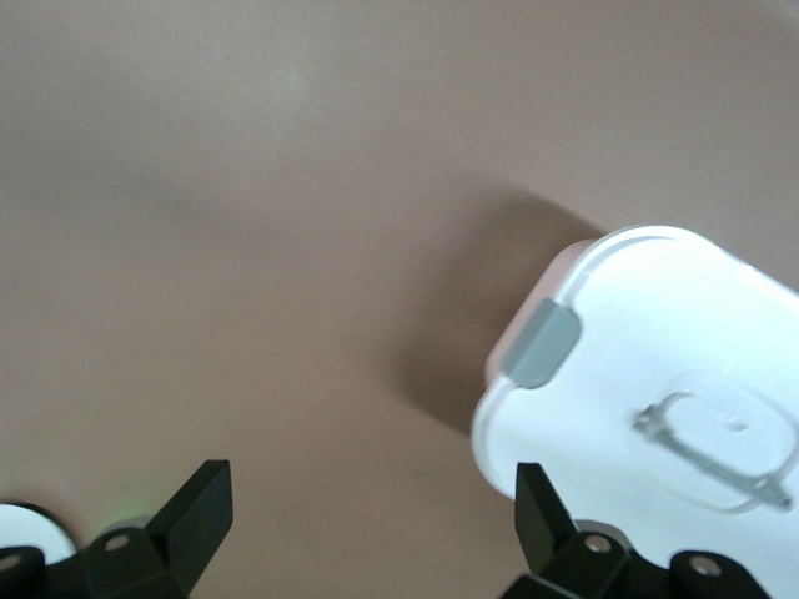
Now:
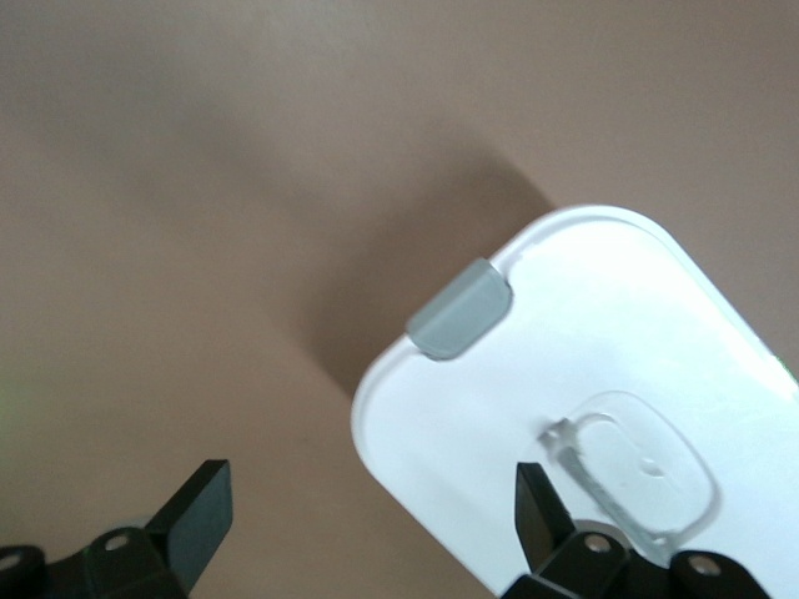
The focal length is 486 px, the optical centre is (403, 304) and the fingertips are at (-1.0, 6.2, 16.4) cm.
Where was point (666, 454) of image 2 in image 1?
[746, 410]
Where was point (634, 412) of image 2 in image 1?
[709, 383]
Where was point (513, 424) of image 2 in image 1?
[609, 420]
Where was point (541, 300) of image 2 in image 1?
[606, 317]
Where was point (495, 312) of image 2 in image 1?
[570, 338]
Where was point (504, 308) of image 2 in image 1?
[577, 333]
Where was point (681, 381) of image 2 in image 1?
[741, 348]
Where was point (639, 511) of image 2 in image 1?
[737, 463]
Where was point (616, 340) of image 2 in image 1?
[676, 330]
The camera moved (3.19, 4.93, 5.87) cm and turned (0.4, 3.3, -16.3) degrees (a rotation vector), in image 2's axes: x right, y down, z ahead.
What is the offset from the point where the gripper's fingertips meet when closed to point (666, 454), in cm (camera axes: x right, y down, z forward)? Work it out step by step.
Match in image 1: (746, 410)
Lens distortion: small
Without the rotation = (746, 410) rotated by (-0.4, -3.3, 16.3) degrees = (665, 495)
Disparity in y = 495 − 454 = 41 px
Pixels from centre = 495 − 304 = 191 px
Depth = (focal length × move down − pixels from centre × move ahead) ÷ disparity = (486 × 4.93 − 191 × 5.87) ÷ 41 = (2395.98 − 1121.17) ÷ 41 = 1274.81 ÷ 41 = 31.1 cm
Right of the camera ≈ 17.0 cm
Down from the camera ≈ 9.8 cm
From the fingertips = (right, down, depth) − fingertips = (17.0, 9.8, 31.1) − (-1.0, 6.2, 16.4) = (18.0, 3.6, 14.7) cm
Is that point where the fingertips would close? no
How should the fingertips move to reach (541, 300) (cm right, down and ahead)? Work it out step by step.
Match in image 1: (606, 317)
Lens distortion: small
Without the rotation = (606, 317) rotated by (-0.4, -3.3, 16.3) degrees = (562, 371)
Disparity in y = 371 − 300 = 71 px
Pixels from centre = 371 − 304 = 67 px
Depth = (focal length × move down − pixels from centre × move ahead) ÷ disparity = (486 × 4.93 − 67 × 5.87) ÷ 71 = (2395.98 − 393.29) ÷ 71 = 2002.69 ÷ 71 = 28.2 cm
Right of the camera = (x − centre x) × depth ÷ focal length = (541 − 403) × 28.2 ÷ 486 = 8.0 cm
Down from the camera = (y − centre y) × depth ÷ focal length = (300 − 304) × 28.2 ÷ 486 = -0.2 cm
From the fingertips = (right, down, depth) − fingertips = (8.0, -0.2, 28.2) − (-1.0, 6.2, 16.4) = (9.0, -6.4, 11.8) cm
Is that point where the fingertips would close? no
